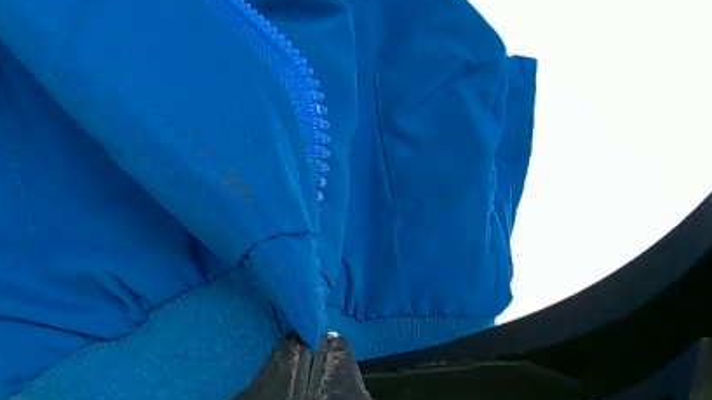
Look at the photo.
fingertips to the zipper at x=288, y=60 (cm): 7.6
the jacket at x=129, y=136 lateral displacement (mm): 47 left
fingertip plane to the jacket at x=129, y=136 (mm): 49
